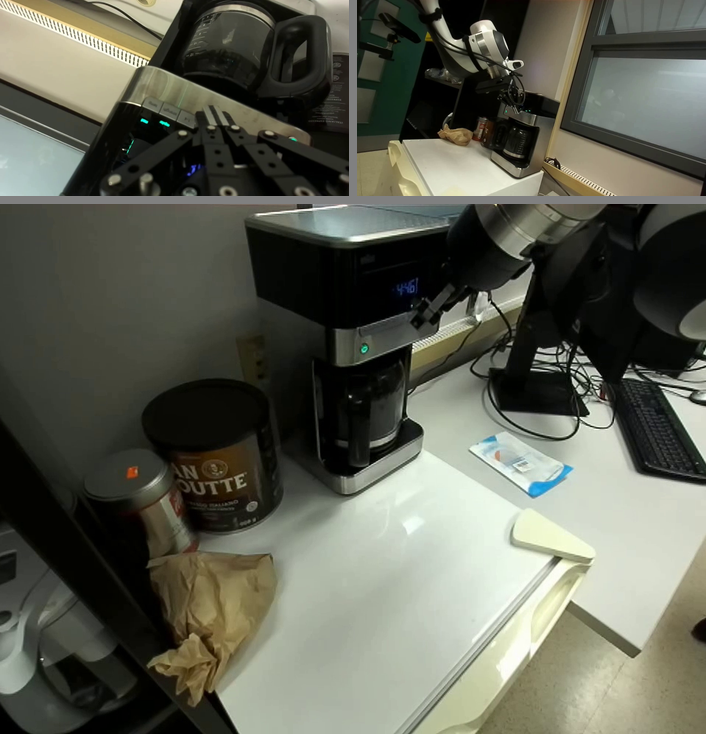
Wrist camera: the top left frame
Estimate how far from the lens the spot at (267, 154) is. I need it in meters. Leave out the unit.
0.095
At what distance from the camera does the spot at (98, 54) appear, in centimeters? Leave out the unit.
62.8
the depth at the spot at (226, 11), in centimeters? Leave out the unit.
27.8
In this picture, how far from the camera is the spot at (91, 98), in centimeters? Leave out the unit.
55.1
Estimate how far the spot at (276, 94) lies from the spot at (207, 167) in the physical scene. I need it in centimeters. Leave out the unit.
16.3
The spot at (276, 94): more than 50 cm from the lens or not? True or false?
false
